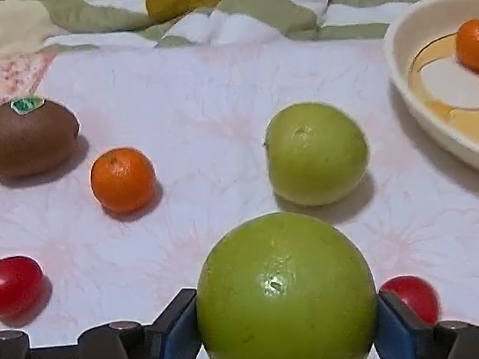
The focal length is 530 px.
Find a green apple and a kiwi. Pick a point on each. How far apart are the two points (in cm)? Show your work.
Green apple: at (286, 294), depth: about 11.4 cm
Kiwi: at (30, 134), depth: about 28.7 cm
Gap in the image plane: about 15.8 cm
Depth gap = 28.7 - 11.4 = 17.3 cm
Distance = sqrt(gap in the image plane^2 + depth gap^2) = sqrt(15.8^2 + 17.3^2) = 23.4 cm
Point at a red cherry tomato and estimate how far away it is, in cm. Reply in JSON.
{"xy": [10, 284], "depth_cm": 23.2}
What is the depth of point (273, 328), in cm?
11.2
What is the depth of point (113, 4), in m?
0.777
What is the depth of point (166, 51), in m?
0.391
